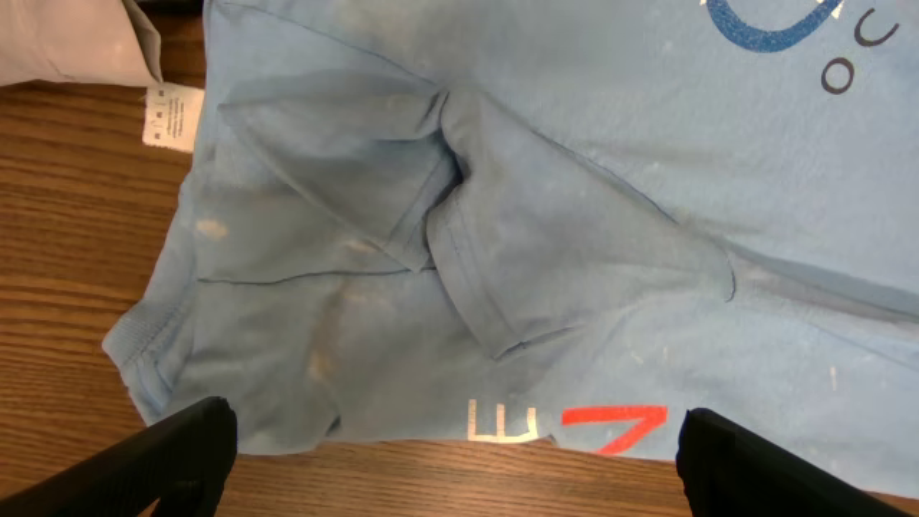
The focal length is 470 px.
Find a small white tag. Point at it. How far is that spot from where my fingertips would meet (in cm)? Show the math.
Where the fingertips would meet: at (456, 425), depth ≈ 9.5 cm
Small white tag: at (174, 99), depth ≈ 19.3 cm
Ahead = object depth - fingertip depth = 19.3 - 9.5 = 9.8 cm
Right of the fingertips ≈ -11.9 cm
Down from the fingertips ≈ -10.1 cm
Total distance = sqrt(ahead^2 + right^2 + down^2) = sqrt(9.8^2 + (-11.9)^2 + (-10.1)^2) = 18.4 cm
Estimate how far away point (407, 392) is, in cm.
22.1
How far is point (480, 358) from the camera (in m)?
0.22
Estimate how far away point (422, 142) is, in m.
0.20
